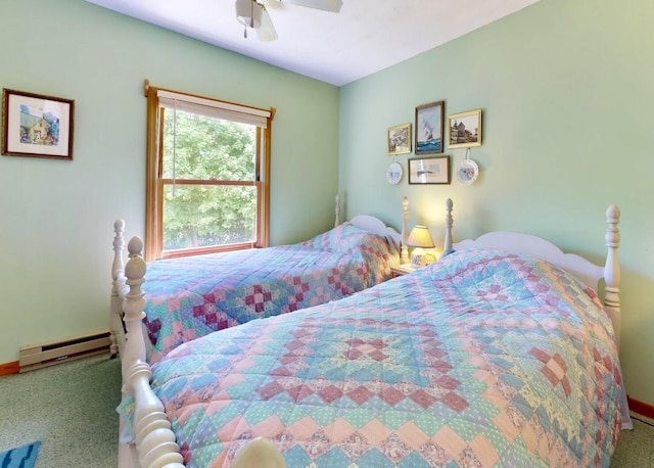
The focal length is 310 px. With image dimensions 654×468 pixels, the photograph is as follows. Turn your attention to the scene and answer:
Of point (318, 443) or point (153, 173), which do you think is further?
point (153, 173)

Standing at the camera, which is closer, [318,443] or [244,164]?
[318,443]

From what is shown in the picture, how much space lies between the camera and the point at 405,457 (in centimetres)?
69

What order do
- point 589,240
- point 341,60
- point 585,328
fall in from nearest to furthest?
point 585,328
point 589,240
point 341,60

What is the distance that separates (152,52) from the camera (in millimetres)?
2693

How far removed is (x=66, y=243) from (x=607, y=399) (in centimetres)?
340

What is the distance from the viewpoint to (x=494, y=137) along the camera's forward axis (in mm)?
2467

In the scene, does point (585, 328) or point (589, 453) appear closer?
point (589, 453)

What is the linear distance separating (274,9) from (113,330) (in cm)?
255

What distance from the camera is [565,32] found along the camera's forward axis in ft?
6.82

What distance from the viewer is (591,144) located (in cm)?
199

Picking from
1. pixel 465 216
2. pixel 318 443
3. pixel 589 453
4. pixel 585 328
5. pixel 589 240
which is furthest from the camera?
pixel 465 216

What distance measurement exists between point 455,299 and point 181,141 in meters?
2.64

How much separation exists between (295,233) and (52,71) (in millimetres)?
2457

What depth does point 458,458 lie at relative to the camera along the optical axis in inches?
27.7

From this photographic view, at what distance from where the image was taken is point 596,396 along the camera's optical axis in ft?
4.09

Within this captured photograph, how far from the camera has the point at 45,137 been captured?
2281mm

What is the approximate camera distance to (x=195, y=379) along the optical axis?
933 mm

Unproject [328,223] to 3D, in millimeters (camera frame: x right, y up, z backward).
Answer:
(19, 135, -3965)

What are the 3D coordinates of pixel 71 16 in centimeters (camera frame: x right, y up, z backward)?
(-190, 162, -234)

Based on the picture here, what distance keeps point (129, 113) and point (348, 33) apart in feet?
6.42

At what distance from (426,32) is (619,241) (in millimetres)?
2079

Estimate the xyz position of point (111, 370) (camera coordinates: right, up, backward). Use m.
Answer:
(-1.55, -0.98, -2.27)
